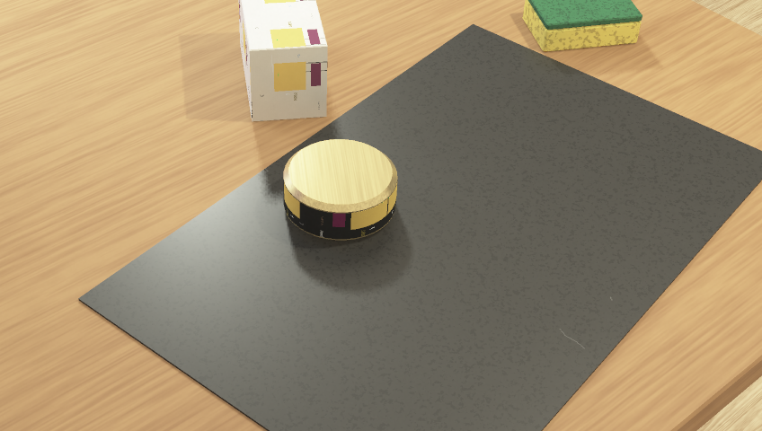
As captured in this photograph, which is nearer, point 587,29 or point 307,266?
point 307,266

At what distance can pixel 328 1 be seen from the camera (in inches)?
44.16

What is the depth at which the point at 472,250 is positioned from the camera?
2.829 feet

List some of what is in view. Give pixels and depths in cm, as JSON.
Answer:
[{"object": "box", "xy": [283, 58], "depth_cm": 93.6}]

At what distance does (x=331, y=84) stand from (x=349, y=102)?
31 millimetres

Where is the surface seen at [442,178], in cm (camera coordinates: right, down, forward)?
(4.9, -2.9, 92.5)

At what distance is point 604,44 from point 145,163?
437mm

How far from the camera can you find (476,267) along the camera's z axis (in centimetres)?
84.9

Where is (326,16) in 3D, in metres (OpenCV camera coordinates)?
(-0.051, -0.187, 1.101)

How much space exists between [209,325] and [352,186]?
0.149 m

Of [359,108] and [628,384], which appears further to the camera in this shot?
[359,108]

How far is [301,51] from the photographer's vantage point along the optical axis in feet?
3.066

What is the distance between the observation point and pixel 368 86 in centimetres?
101.8

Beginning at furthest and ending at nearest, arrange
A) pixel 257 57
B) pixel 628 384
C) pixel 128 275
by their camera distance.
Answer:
pixel 257 57
pixel 128 275
pixel 628 384

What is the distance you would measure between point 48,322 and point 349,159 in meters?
0.248

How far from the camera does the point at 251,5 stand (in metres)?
0.975

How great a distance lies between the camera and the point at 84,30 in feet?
3.495

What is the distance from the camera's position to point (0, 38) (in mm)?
1049
